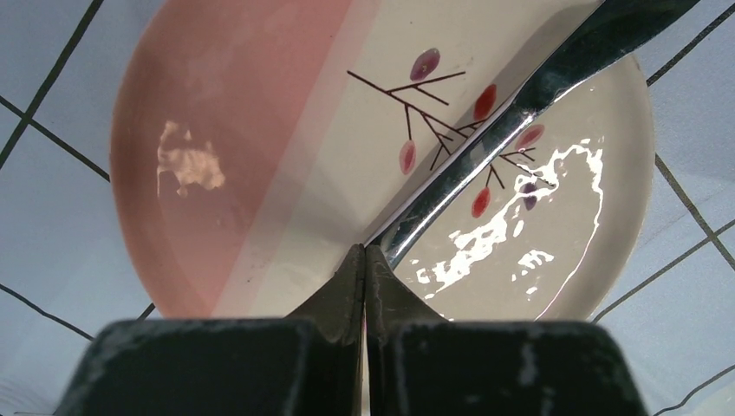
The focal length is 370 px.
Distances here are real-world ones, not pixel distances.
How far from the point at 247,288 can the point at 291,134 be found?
7.3 centimetres

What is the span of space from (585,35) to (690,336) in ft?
0.554

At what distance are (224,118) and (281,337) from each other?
0.123 m

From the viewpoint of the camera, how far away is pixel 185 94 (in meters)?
0.134

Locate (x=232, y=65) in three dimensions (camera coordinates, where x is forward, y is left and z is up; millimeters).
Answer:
(131, 48, 51)

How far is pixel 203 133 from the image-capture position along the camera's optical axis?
0.458ft

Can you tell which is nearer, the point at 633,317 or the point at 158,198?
the point at 158,198

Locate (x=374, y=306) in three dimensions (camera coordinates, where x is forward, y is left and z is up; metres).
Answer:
(0.086, -0.001, -0.022)

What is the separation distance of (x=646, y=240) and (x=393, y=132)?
12.9 cm

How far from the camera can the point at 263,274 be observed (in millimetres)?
163

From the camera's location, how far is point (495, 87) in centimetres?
13.6

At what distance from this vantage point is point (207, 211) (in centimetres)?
15.2

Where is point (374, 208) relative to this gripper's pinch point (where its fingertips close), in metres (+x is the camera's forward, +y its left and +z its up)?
(0.004, -0.004, 0.018)

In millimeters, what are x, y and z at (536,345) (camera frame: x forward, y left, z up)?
(32, -14, -12)

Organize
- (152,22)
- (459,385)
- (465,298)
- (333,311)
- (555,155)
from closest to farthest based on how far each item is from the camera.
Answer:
(459,385) → (333,311) → (152,22) → (555,155) → (465,298)

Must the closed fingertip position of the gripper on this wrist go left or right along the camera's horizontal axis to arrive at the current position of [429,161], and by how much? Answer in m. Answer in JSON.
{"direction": "right", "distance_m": 0.025}

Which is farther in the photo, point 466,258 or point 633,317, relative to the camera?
point 633,317

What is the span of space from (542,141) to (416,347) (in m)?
0.134

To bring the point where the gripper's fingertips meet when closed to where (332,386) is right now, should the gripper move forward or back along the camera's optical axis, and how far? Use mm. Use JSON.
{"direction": "back", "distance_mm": 97}

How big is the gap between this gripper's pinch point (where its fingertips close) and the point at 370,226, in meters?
0.013

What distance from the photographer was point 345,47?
0.425 feet

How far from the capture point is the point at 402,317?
0.079 metres

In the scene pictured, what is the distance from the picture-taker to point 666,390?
0.206 metres

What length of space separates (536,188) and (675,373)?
0.148 metres

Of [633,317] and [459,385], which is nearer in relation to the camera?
[459,385]

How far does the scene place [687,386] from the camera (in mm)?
205

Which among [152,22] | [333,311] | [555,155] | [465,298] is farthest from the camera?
[465,298]
